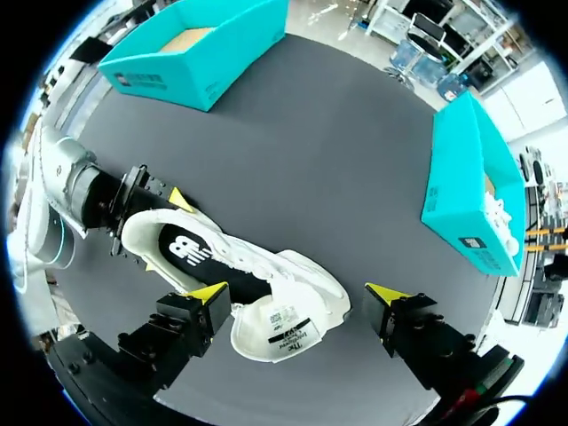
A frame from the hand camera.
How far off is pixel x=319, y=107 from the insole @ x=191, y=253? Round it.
Approximately 12 inches
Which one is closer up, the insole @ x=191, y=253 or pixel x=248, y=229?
The insole @ x=191, y=253
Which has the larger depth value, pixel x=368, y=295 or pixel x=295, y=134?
Pixel x=295, y=134
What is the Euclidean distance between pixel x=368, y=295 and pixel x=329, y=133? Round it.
Approximately 10 inches
